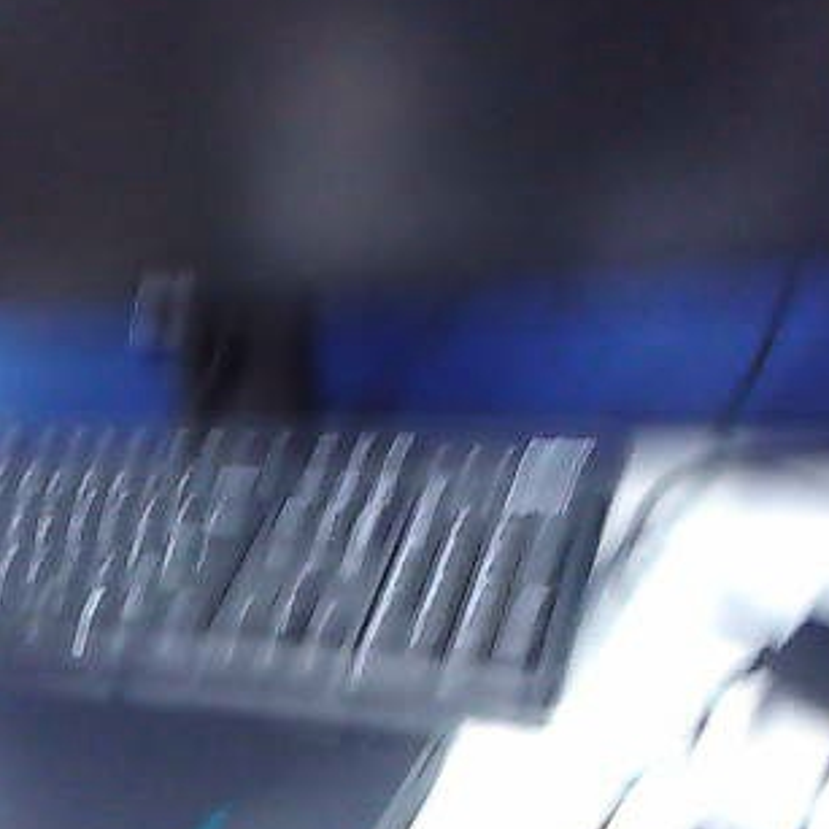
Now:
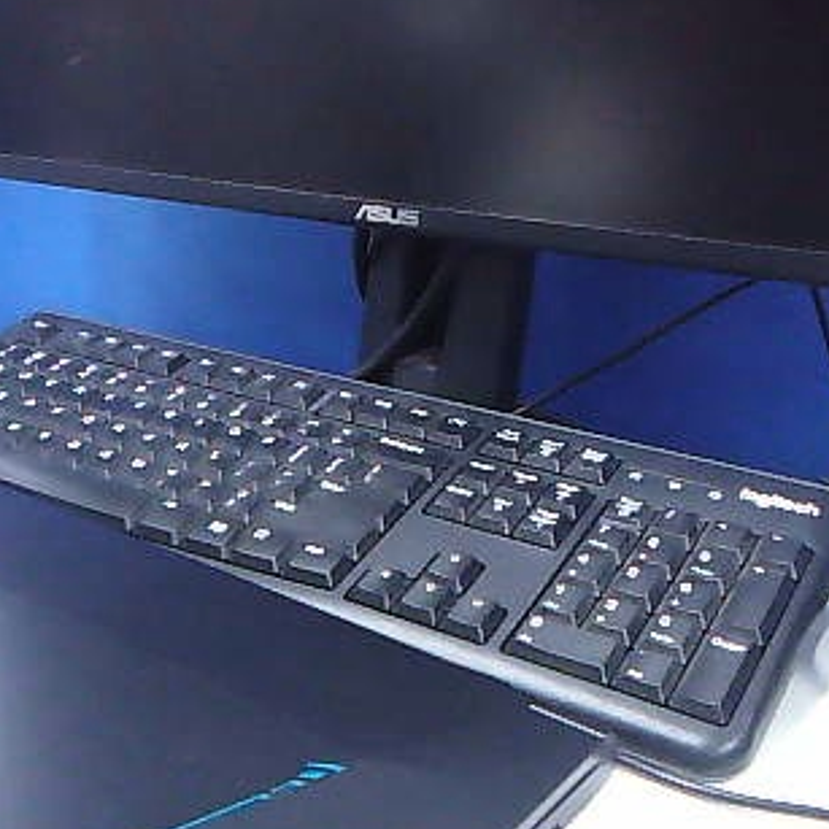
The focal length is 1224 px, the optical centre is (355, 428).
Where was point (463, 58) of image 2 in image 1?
[191, 138]
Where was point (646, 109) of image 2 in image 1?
[359, 154]
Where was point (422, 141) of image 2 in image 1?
[178, 214]
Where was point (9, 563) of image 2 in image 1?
out of view
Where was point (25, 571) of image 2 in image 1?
out of view
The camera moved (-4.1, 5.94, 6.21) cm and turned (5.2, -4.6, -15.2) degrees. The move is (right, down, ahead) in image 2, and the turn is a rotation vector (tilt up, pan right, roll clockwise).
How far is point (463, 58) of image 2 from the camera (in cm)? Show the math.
Match in image 1: (191, 138)
Lens distortion: small
Corrected for the turn = (191, 138) rotated by (-5.2, 4.6, 15.2) degrees = (356, 234)
Shift in y = 234 - 58 = 176 px
Pixels from centre = 234 - 428 = -194 px
Depth = (focal length * move down - pixels from centre * move ahead) / shift = (1224 * 5.94 - (-194) * 6.21) / 176 = (7270.56 - (-1204.74)) / 176 = 8475.3 / 176 = 48.2 cm
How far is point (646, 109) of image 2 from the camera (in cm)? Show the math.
Match in image 1: (359, 154)
Lens distortion: small
Corrected for the turn = (359, 154) rotated by (-5.2, 4.6, 15.2) degrees = (512, 290)
Shift in y = 290 - 109 = 181 px
Pixels from centre = 290 - 428 = -138 px
Depth = (focal length * move down - pixels from centre * move ahead) / shift = (1224 * 5.94 - (-138) * 6.21) / 181 = (7270.56 - (-856.98)) / 181 = 8127.54 / 181 = 44.9 cm
